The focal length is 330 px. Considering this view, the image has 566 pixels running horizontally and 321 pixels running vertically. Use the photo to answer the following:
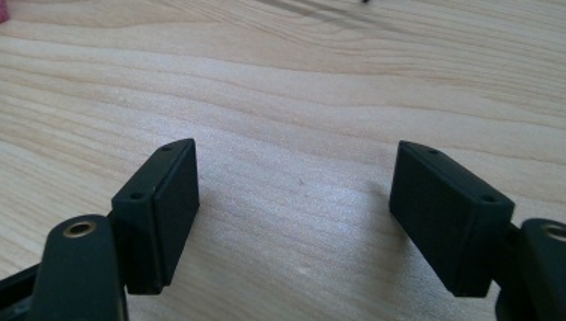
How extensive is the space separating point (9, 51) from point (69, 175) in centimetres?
7.1

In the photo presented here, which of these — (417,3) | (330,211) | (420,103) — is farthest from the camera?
(417,3)

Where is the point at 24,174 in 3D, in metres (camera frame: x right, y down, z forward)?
(-0.089, 0.005, 0.108)

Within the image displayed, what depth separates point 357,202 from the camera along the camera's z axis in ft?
0.364

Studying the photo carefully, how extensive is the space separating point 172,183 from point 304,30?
10.2 cm

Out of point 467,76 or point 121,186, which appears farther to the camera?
point 467,76

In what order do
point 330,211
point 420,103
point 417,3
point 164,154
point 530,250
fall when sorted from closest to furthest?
point 530,250
point 164,154
point 330,211
point 420,103
point 417,3

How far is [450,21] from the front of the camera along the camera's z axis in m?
0.153

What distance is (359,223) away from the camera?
108 millimetres

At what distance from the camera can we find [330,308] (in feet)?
0.314

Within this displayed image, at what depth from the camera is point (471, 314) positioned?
9.7 centimetres

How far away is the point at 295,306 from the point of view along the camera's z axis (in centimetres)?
9.5

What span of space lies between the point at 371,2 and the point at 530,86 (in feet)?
0.254

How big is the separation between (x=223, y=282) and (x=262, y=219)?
0.022 m

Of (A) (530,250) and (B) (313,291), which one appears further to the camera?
(B) (313,291)

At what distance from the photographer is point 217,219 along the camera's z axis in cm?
10.6

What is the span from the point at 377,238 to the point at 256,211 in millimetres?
39

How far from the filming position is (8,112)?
119 millimetres

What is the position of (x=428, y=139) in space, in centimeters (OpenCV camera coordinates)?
(5.4, -0.8, 12.4)

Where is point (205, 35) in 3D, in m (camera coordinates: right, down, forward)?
(-0.034, -0.055, 0.141)

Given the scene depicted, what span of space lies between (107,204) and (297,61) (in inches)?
3.58

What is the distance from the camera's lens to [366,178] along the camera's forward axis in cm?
11.5

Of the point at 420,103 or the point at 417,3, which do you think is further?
the point at 417,3
